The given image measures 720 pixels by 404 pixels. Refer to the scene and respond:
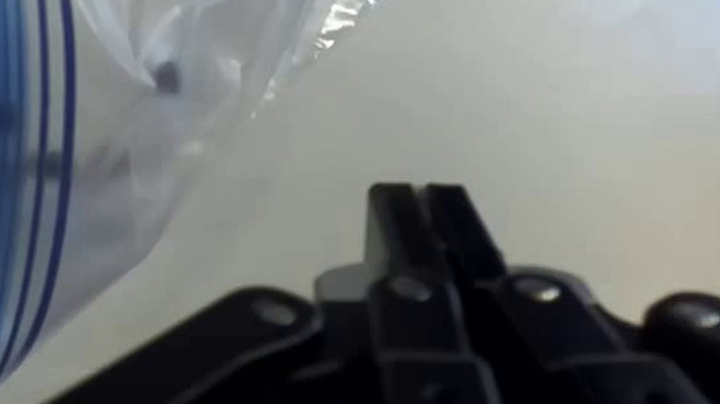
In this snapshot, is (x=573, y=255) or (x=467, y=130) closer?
(x=467, y=130)

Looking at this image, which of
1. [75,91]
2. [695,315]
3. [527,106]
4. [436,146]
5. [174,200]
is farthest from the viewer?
[527,106]

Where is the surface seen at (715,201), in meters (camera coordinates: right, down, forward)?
(0.196, -0.001, 0.569)

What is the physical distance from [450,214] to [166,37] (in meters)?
0.068

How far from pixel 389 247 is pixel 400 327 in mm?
27

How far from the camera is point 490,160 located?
0.428 meters

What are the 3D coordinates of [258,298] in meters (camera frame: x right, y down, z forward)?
(-0.013, 0.012, 0.122)

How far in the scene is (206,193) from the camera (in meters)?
0.320

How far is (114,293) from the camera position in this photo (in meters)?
0.294

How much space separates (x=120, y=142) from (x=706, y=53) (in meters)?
0.461

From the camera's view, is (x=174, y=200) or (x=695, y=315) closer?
(x=695, y=315)

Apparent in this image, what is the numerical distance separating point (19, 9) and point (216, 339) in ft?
0.264

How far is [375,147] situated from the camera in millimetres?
378

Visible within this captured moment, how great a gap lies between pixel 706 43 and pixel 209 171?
359 millimetres

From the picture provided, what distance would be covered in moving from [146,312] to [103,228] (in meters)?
0.117

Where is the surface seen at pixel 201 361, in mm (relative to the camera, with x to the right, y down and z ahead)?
(-18, 18, 109)

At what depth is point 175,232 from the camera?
31.1 cm

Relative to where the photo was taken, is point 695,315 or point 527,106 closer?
point 695,315

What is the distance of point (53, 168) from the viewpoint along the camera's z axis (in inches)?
6.79

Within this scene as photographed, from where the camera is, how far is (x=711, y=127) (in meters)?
0.570

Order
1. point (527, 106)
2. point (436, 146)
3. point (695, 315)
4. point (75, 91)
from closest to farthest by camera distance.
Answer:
point (695, 315)
point (75, 91)
point (436, 146)
point (527, 106)

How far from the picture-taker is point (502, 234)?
17.02 inches

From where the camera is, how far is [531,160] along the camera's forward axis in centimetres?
45.0
